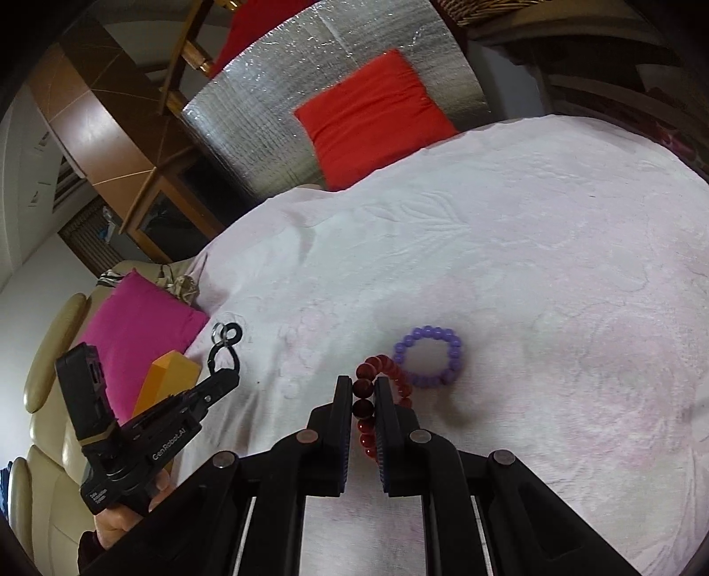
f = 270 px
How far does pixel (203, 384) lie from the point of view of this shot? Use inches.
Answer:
7.9 in.
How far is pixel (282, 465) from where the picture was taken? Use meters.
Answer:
0.065 m.
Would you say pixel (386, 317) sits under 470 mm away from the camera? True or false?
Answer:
True.
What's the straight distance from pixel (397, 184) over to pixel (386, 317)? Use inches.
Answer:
12.0 in.
